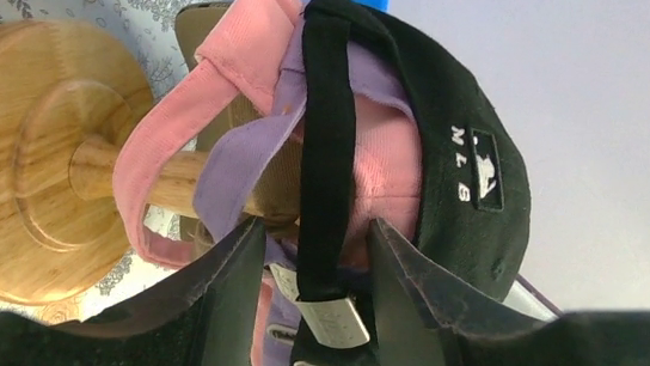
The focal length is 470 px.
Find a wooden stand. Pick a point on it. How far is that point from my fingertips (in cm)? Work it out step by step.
Where the fingertips would meet: at (313, 223), depth ~ 14.9 cm
Wooden stand: at (24, 159), depth ~ 21.7 cm
Ahead = object depth - fingertip depth = 21.7 - 14.9 = 6.8 cm
Right of the fingertips ~ -13.9 cm
Down from the fingertips ~ -2.1 cm
Distance = sqrt(ahead**2 + right**2 + down**2) = sqrt(6.8**2 + (-13.9)**2 + (-2.1)**2) = 15.6 cm
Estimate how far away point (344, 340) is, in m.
0.164
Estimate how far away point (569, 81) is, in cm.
79.0
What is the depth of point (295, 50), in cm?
15.5
